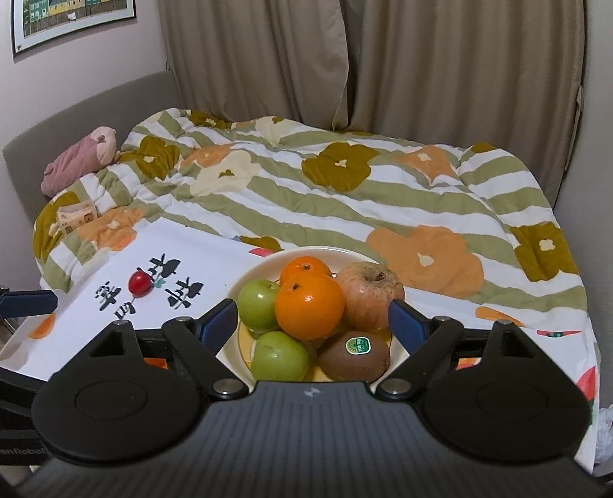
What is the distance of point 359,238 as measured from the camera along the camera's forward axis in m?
0.670

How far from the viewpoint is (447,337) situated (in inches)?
3.13

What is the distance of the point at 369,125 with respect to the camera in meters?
1.216

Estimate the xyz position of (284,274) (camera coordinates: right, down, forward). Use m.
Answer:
(-0.028, 0.042, 0.308)

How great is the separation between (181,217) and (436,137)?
1085 mm

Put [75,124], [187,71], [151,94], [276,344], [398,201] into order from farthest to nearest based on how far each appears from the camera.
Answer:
[187,71]
[151,94]
[75,124]
[398,201]
[276,344]

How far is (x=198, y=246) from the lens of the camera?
41.5 cm

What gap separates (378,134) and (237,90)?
2.661ft

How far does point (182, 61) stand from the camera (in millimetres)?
1352

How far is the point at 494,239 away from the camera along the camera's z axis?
0.599 meters

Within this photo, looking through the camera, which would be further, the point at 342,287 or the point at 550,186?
the point at 550,186

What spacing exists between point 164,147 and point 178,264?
94.7cm

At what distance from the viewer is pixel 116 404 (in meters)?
0.042

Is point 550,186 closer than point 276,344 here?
No

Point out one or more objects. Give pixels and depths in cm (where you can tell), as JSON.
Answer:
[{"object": "large glossy orange", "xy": [309, 308], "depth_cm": 22.3}, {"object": "cream ceramic fruit bowl", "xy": [245, 276]}]

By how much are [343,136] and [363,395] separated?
111.6 cm

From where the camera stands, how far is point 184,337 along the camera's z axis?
0.079 m

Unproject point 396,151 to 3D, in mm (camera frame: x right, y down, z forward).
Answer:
(339, -329, 1053)
